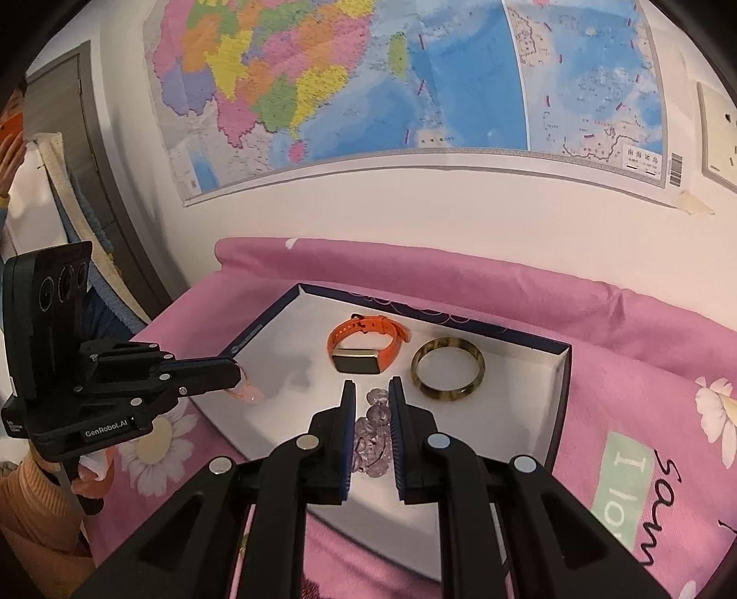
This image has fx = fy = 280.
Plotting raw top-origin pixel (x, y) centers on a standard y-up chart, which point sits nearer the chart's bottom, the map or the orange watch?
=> The map
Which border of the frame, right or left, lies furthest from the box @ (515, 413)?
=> Left
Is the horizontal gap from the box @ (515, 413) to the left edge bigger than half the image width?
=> Yes
